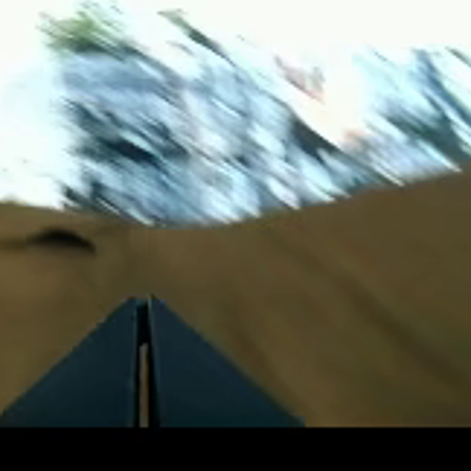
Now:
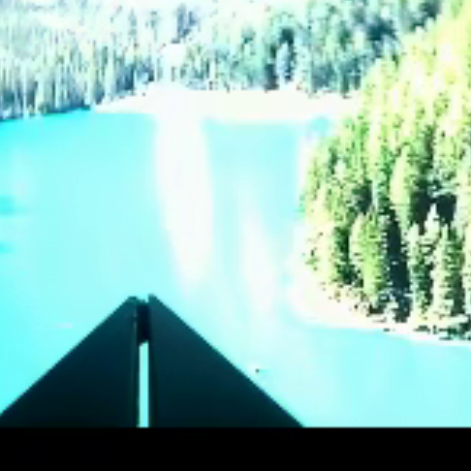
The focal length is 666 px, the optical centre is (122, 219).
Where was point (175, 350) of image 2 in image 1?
on the gripper
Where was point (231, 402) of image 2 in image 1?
on the gripper
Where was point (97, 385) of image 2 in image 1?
on the gripper
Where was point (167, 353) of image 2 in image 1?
on the gripper
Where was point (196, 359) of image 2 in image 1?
on the gripper
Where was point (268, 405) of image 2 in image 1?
on the gripper
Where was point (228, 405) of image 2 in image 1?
on the gripper
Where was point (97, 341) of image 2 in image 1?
on the gripper
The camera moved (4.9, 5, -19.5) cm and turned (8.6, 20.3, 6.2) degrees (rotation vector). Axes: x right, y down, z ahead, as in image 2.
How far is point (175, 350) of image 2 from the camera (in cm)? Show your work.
Match in image 1: it moves with the camera, so can't triangulate
Estimated depth: about 13.0 cm
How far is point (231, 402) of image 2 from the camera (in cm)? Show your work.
Match in image 1: it moves with the camera, so can't triangulate
Estimated depth: about 10.9 cm
